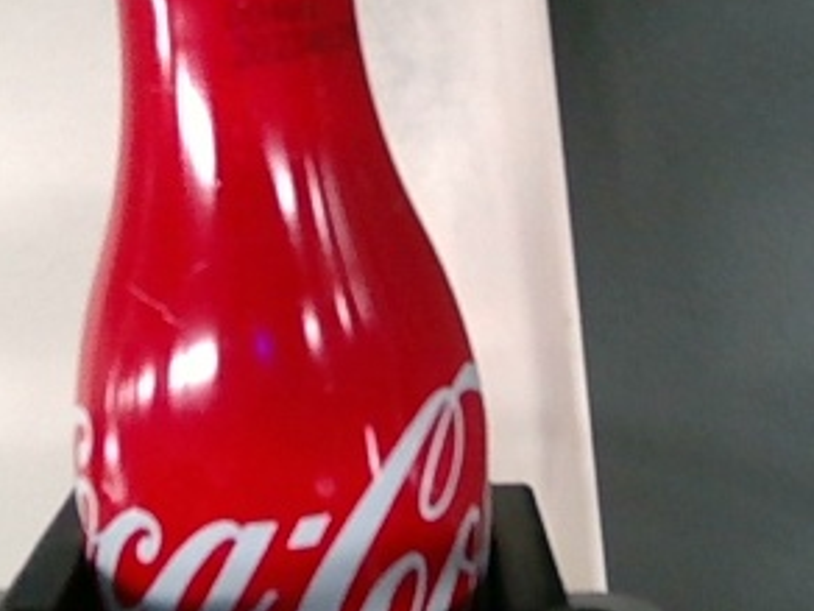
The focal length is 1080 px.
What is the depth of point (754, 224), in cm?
22.8
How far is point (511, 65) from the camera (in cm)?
22.8
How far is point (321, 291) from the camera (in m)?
0.109
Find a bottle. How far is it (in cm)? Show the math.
Pixel: (280, 436)
Edges: (93, 292), (450, 292)
Size in the image = 450 - 93 = 357 px
True size ≈ 3.9 cm
Distance from the camera = focal length × true size / size in the image = 1080 × 3.9 / 357 = 11.8 cm
